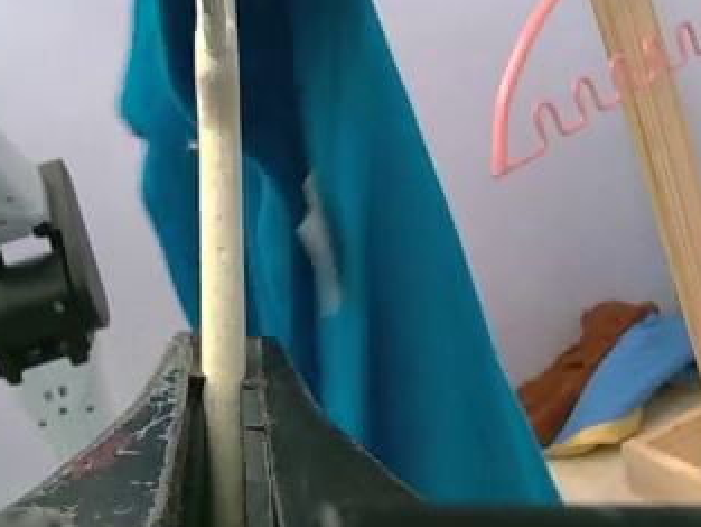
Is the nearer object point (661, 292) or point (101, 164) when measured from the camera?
point (101, 164)

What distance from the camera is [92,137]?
89.3 centimetres

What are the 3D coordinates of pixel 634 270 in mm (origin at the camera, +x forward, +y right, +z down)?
(1171, 362, 7)

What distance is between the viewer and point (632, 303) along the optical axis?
44.15 inches

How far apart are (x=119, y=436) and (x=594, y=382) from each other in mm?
917

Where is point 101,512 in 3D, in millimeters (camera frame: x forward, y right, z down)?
(76, -22, 22)

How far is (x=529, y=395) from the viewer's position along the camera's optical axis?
1066 mm

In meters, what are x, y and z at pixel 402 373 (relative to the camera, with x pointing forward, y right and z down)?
(0.194, 0.011, 0.024)

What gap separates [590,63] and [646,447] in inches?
13.84

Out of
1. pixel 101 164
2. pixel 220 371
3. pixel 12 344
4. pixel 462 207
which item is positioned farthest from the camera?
pixel 462 207

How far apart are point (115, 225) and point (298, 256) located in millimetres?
770

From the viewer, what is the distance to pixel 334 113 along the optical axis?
0.172 m

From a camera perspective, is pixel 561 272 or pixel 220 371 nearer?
pixel 220 371

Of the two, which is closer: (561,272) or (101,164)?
(101,164)

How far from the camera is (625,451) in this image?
2.803 ft

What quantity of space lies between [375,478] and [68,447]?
54.4cm

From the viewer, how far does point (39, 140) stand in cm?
87.2

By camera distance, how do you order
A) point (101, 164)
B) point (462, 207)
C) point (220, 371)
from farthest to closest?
1. point (462, 207)
2. point (101, 164)
3. point (220, 371)

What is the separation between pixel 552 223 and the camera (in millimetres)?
1117

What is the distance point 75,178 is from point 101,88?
0.097 meters

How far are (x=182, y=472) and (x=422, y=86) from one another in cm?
96.7

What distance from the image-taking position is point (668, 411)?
96.0cm

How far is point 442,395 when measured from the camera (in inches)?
7.88
